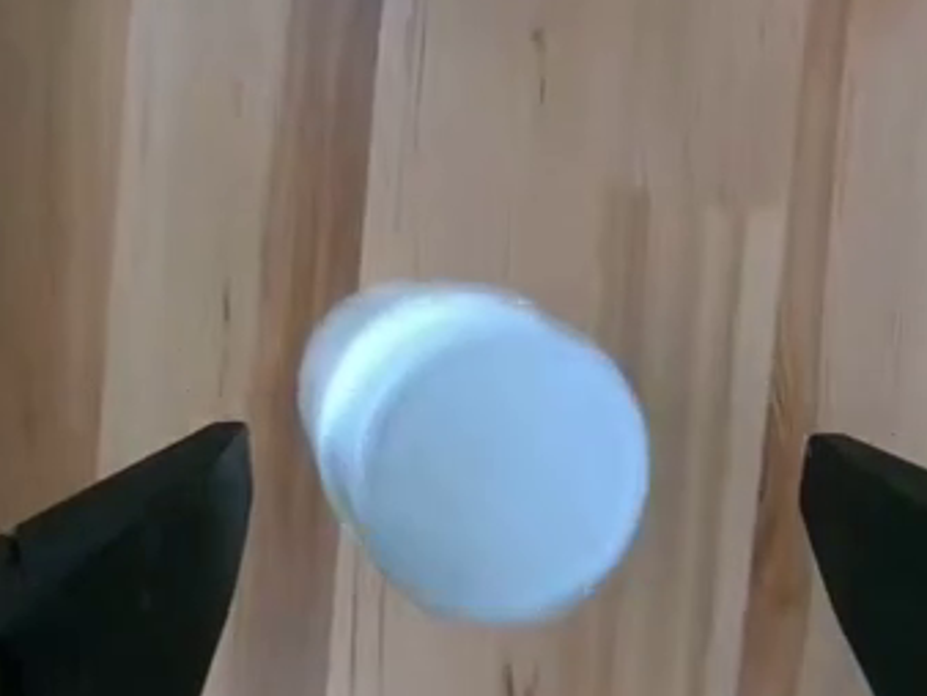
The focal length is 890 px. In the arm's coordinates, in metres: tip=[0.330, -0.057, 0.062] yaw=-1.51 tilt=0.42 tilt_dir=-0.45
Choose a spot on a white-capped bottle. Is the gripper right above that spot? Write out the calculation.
White-capped bottle: pixel (475, 453)
Where the gripper would land: (541, 478)
Gap right in the image ≈ -0.009 m
Gap up in the image ≈ 0.004 m
Image right, in the arm's axes = (cos(yaw), sin(yaw)) = (cos(-1.51), sin(-1.51)) = (0.061, -0.998)
Image up, in the arm's axes = (-sin(yaw), cos(yaw)) = (0.998, 0.061)
Move = gap right × image right + gap up × image up = -0.009 × (0.061, -0.998) + 0.004 × (0.998, 0.061) = (0.003, 0.009) m
Goal = tip + move = (0.330, -0.057) + (0.003, 0.009) = (0.333, -0.048) m
Distance to move = √(0.003² + 0.009²) = 0.009 m
Lined up (within 0.02 m)? 0.009 < 0.02, so yes
